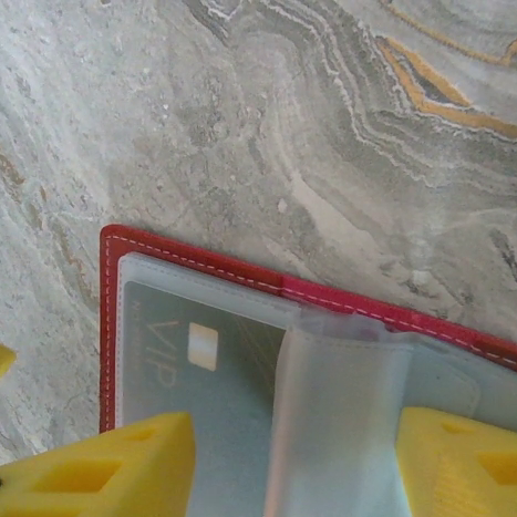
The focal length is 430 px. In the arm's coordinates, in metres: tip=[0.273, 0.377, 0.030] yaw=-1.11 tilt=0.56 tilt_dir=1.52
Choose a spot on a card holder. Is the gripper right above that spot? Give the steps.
Card holder: pixel (381, 318)
Spot straight below the gripper: (301, 427)
Error right in the image ≈ 0.014 m
Error up in the image ≈ 0.024 m
Image right, in the arm's axes = (cos(yaw), sin(yaw)) = (cos(-1.11), sin(-1.11)) = (0.445, -0.896)
Image up, in the arm's axes = (-sin(yaw), cos(yaw)) = (0.896, 0.445)
Move = error right · image right + error up · image up = 0.014 · (0.445, -0.896) + 0.024 · (0.896, 0.445) = (0.028, -0.002) m
New position = tip + move = (0.273, 0.377) + (0.028, -0.002) = (0.301, 0.375) m
Length of the move = √(0.028² + (-0.002)²) = 0.028 m
Lined up (within 0.02 m)? 0.028 ≥ 0.02, so no
